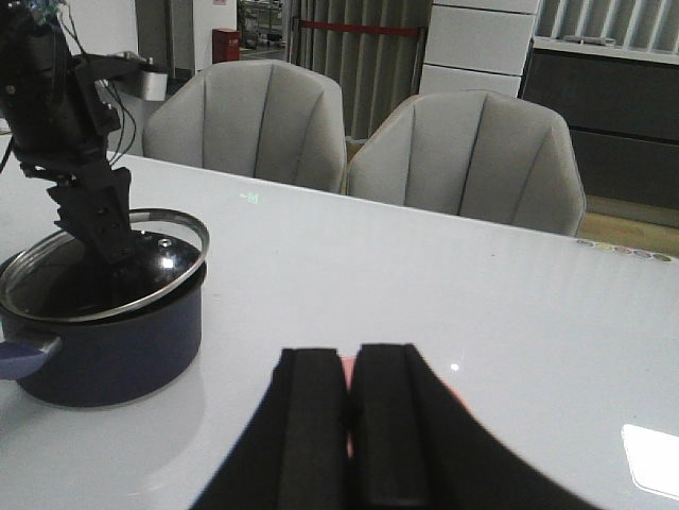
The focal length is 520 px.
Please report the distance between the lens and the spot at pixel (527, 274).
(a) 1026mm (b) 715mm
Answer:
(b)
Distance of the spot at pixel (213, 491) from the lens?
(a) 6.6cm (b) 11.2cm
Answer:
(a)
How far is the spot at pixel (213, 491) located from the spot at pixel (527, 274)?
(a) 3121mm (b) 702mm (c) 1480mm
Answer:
(b)
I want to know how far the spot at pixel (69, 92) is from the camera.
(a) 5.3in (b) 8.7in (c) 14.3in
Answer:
(c)
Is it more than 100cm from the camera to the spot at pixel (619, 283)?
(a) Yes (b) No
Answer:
(b)
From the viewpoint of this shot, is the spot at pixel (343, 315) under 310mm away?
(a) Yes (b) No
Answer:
(b)
